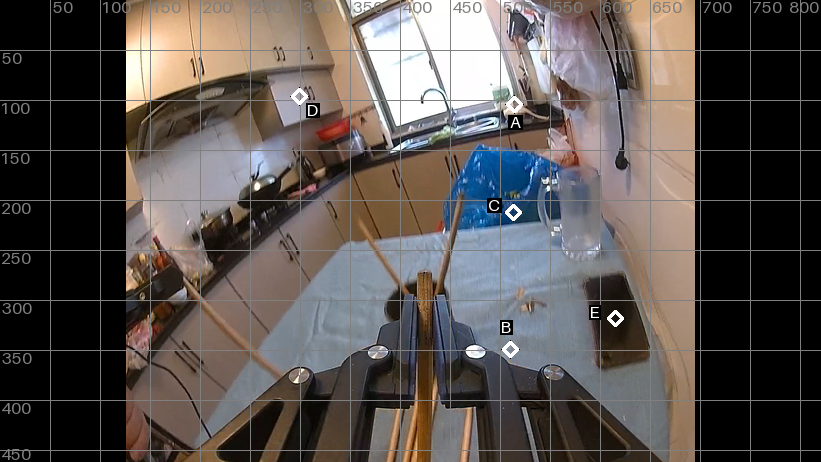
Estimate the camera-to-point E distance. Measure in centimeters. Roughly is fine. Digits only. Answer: 25
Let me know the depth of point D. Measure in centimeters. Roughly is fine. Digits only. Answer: 161
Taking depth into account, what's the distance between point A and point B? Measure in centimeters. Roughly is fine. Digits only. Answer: 184
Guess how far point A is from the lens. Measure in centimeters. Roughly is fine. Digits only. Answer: 162
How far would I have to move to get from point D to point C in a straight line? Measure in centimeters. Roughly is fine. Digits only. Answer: 180
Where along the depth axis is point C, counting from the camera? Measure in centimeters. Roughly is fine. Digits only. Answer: 60
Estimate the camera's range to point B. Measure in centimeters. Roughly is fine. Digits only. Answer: 30
